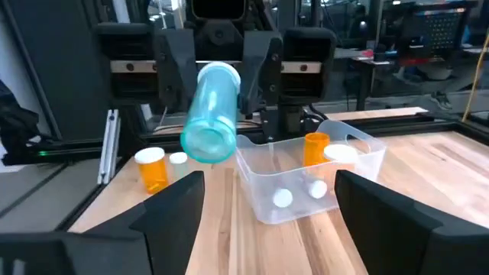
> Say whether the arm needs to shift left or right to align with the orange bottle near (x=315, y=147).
Easy: right.
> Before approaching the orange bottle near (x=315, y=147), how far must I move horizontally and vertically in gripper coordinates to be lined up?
You'd move 9.2 cm right and 9.5 cm down.
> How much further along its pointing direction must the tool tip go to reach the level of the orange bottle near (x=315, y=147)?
Around 26.1 cm forward.
